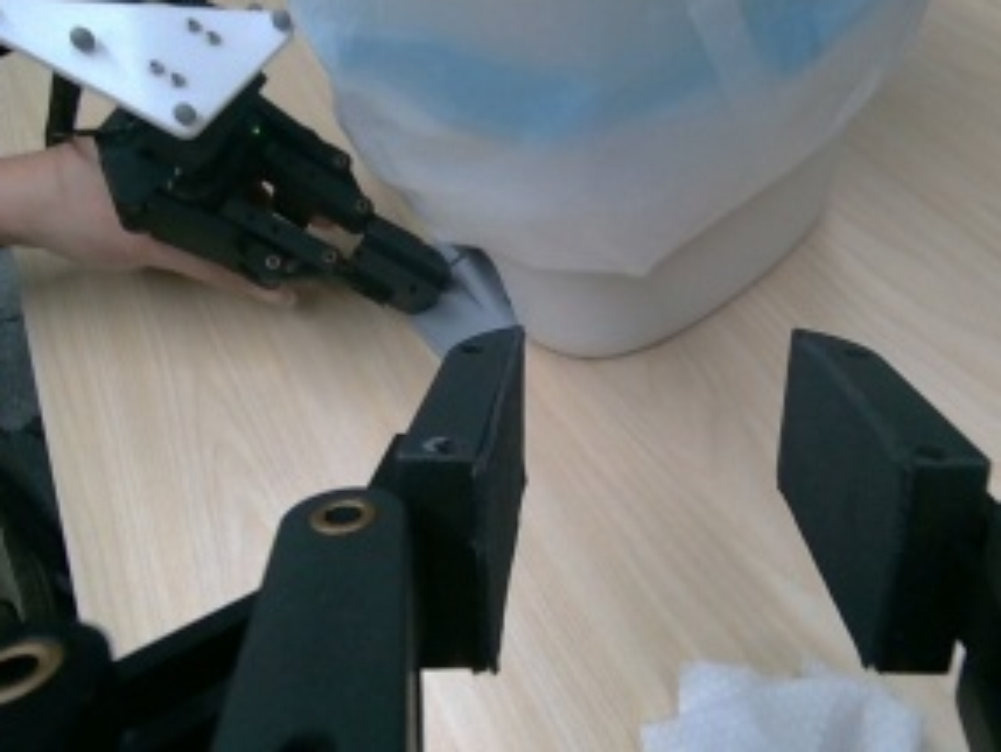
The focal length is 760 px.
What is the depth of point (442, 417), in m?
0.080
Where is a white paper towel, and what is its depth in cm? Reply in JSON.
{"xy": [747, 711], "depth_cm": 22.6}
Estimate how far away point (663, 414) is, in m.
0.310
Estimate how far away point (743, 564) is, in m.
0.272
